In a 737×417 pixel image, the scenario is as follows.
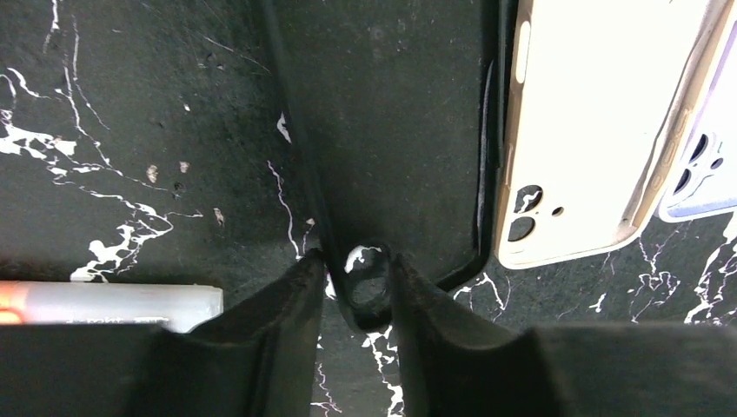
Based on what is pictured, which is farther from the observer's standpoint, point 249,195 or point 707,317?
point 707,317

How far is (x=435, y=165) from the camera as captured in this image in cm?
15.2

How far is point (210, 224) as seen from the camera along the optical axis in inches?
6.00

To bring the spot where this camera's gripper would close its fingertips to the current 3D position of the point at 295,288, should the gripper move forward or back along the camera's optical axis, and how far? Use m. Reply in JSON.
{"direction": "back", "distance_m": 0.050}

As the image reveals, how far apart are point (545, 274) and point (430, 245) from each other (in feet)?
0.241

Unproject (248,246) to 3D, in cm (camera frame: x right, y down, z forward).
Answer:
(-4.9, 1.5, 16.1)

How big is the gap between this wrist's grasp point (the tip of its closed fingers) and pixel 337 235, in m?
0.018

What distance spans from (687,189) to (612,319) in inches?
3.77

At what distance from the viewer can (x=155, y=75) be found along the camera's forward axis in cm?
12.0

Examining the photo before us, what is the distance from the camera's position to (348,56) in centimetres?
12.5

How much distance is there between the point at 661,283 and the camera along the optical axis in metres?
0.221

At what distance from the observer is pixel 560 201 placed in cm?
16.9

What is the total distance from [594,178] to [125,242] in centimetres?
20.1

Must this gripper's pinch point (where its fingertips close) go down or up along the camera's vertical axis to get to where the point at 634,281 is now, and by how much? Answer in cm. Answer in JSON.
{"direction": "down", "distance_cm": 2.3}

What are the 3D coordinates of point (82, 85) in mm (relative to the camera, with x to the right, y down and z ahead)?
(-89, -40, 118)

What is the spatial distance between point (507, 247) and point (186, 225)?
0.144m

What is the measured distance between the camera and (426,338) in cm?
6.4

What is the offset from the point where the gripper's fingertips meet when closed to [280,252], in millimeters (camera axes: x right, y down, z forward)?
(-33, 0, 16)

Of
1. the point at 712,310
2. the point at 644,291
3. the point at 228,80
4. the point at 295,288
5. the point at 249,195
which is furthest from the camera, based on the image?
the point at 712,310

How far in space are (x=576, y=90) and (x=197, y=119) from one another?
14.0cm

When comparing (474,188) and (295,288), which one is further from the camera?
(474,188)

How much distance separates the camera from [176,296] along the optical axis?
15.9 cm

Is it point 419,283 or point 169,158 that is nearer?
point 419,283

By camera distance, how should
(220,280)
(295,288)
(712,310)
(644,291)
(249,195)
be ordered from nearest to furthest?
(295,288), (249,195), (220,280), (644,291), (712,310)

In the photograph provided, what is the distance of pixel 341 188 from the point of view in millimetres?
151

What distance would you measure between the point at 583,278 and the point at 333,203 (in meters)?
0.150

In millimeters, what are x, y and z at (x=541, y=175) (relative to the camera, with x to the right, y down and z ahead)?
(77, -16, 160)
